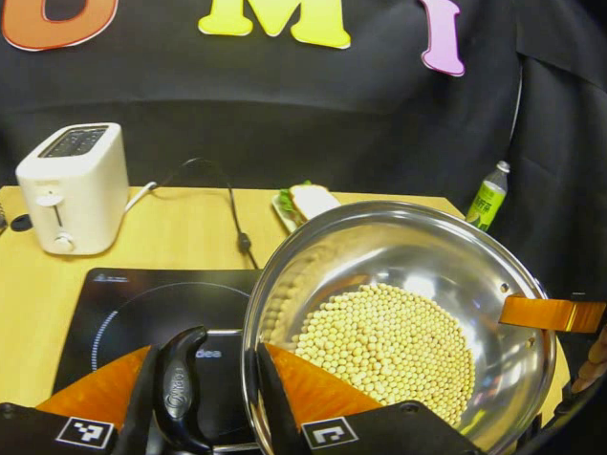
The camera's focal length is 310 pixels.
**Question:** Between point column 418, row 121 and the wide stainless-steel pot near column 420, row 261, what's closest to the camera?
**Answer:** the wide stainless-steel pot near column 420, row 261

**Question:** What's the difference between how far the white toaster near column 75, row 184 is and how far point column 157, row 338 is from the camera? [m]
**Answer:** approx. 0.040 meters

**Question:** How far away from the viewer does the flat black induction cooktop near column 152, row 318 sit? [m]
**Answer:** approx. 0.257 meters

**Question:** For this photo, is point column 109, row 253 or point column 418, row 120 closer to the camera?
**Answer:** point column 109, row 253

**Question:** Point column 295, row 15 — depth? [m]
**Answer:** approx. 0.523 meters

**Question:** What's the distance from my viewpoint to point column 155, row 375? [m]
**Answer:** approx. 0.108 meters

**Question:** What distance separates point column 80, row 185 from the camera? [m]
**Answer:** approx. 0.283 meters

